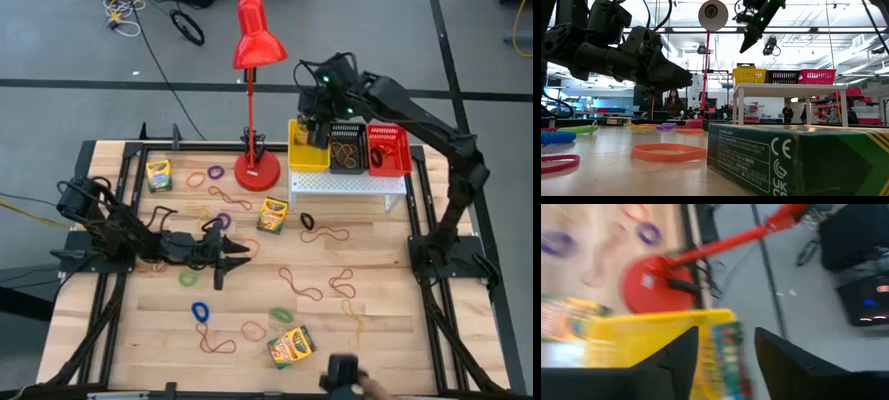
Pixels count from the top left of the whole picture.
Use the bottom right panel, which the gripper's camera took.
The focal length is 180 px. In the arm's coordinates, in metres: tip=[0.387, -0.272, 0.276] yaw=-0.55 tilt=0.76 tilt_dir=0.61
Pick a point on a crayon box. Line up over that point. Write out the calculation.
Crayon box: at (729, 355)
Going straight down, the gripper lands at: (669, 352)
Offset right in the image ~ 0.021 m
Offset up in the image ~ -0.012 m
Image right, in the arm's axes = (cos(yaw), sin(yaw)) = (cos(-0.55), sin(-0.55)) = (0.853, -0.523)
Image up, in the arm's axes = (-sin(yaw), cos(yaw)) = (0.523, 0.853)
Move = offset right * image right + offset up * image up = 0.021 * (0.853, -0.523) + (-0.012) * (0.523, 0.853) = (0.012, -0.021) m
Target = tip + move = (0.387, -0.272) + (0.012, -0.021) = (0.399, -0.293) m
Length of the move = sqrt(0.012**2 + (-0.021)**2) = 0.024 m
Already lined up (within 0.02 m)? 0.024 >= 0.02, so no
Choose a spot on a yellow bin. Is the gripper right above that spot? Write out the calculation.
Yellow bin: at (639, 341)
Going straight down, the gripper lands at: (669, 352)
Offset right in the image ~ -0.056 m
Offset up in the image ~ 0.007 m
Image right, in the arm's axes = (cos(yaw), sin(yaw)) = (cos(-0.55), sin(-0.55)) = (0.853, -0.523)
Image up, in the arm's axes = (-sin(yaw), cos(yaw)) = (0.523, 0.853)
Move = offset right * image right + offset up * image up = -0.056 * (0.853, -0.523) + 0.007 * (0.523, 0.853) = (-0.044, 0.035) m
Target = tip + move = (0.387, -0.272) + (-0.044, 0.035) = (0.343, -0.237) m
Length of the move = sqrt((-0.044)**2 + 0.035**2) = 0.056 m
Lined up (within 0.02 m)? 0.056 >= 0.02, so no
